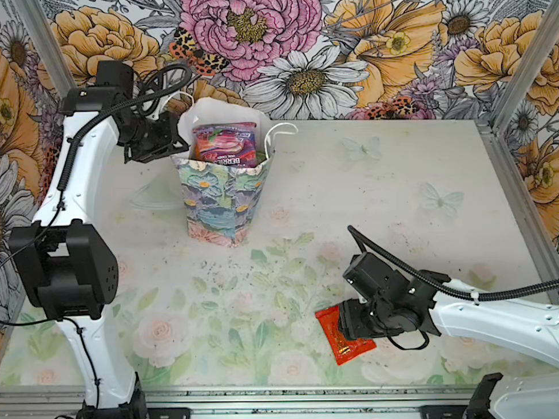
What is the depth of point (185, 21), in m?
1.031
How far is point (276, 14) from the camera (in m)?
1.018
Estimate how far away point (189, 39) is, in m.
1.071
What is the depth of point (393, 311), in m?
0.646
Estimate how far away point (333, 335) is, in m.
0.856
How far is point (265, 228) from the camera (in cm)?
101.3
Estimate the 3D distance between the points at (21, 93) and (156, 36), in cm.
33.0
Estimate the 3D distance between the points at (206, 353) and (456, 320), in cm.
49.1
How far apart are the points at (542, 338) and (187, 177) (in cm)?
60.1
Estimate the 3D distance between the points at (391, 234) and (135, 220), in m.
0.610
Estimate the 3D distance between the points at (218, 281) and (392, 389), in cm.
40.2
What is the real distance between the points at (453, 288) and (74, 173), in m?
0.512
